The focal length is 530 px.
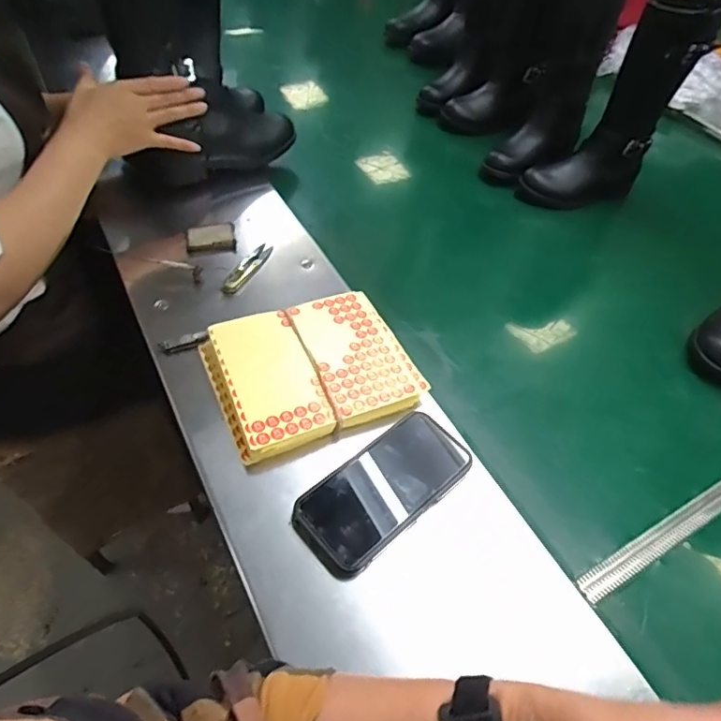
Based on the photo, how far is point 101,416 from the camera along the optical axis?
76.1cm

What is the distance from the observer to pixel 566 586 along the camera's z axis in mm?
453

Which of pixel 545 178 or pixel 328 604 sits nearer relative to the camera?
pixel 328 604

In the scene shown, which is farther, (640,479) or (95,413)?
(95,413)

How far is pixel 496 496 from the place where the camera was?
1.610 ft

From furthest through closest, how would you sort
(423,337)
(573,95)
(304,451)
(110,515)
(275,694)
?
1. (110,515)
2. (573,95)
3. (423,337)
4. (304,451)
5. (275,694)

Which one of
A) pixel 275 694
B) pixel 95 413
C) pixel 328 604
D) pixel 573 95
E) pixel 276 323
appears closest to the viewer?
pixel 275 694

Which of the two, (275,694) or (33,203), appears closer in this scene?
(275,694)

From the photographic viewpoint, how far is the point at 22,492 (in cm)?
80.5

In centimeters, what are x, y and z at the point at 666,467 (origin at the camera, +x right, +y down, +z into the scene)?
(31.7, 11.1, 54.6)

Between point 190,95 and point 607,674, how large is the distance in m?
0.788

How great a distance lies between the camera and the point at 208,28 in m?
0.679

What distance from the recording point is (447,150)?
0.980 metres

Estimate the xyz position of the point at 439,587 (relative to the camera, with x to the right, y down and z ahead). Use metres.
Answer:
(0.068, 0.195, 0.453)

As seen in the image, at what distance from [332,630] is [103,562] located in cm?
86.6

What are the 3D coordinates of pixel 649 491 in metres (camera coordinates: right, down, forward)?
(0.294, 0.133, 0.537)

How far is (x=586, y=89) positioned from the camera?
0.852 meters

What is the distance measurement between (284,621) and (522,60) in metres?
0.961

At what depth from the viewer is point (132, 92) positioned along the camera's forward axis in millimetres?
659

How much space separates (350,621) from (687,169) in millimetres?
1068

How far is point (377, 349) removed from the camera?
56.7 cm

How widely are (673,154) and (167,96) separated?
950 millimetres

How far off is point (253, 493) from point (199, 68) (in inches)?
22.27
